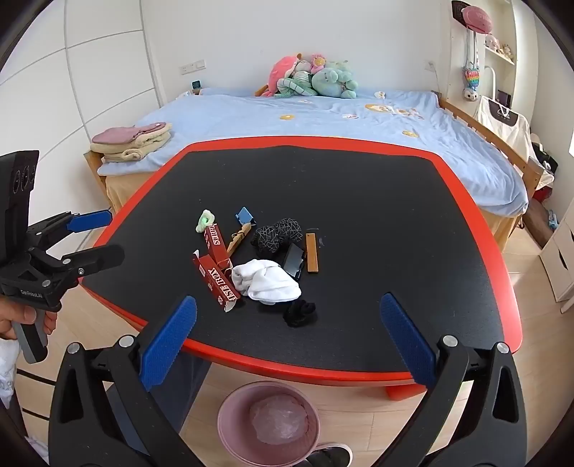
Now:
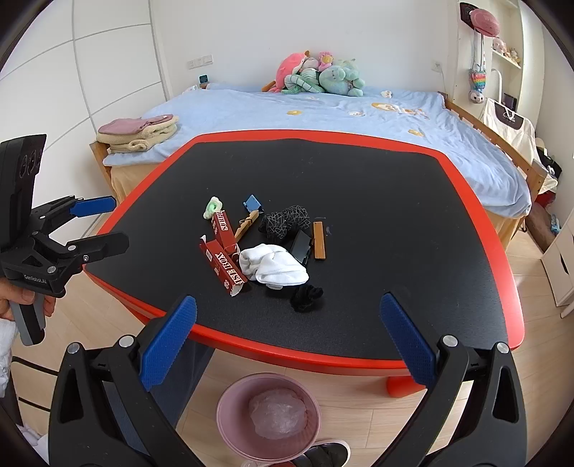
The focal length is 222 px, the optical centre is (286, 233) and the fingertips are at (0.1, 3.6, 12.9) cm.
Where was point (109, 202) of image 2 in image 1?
[104, 216]
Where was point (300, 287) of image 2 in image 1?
[293, 303]
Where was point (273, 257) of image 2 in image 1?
[265, 272]
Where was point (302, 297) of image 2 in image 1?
[295, 312]
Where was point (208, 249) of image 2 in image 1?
[201, 264]
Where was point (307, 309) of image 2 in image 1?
[301, 324]
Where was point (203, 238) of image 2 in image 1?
[196, 253]
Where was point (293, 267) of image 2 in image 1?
[285, 283]
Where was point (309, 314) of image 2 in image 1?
[302, 329]
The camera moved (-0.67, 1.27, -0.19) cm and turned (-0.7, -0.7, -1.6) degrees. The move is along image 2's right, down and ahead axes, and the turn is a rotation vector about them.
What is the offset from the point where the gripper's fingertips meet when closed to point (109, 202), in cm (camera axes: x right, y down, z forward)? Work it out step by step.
Match in image 1: (104, 216)
Lens distortion: too large to triangulate
Depth by eye ~ 19.0 cm
Right of the camera ~ -20.3 cm
Down from the camera ~ -3.5 cm
Offset = (right, down, depth) - fingertips = (-20.3, -3.5, 19.0) - (0.1, 3.6, 12.9) = (-20.4, -7.1, 6.1) cm
Between the fingers? no
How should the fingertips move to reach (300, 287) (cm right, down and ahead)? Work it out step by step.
Match in image 1: (293, 303)
Lens distortion: too large to triangulate
Depth by eye ~ 20.9 cm
Right of the camera ~ 1.3 cm
Down from the camera ~ 5.3 cm
Offset = (right, down, depth) - fingertips = (1.3, 5.3, 20.9) - (0.1, 3.6, 12.9) = (1.2, 1.7, 8.0) cm
Between the fingers? no
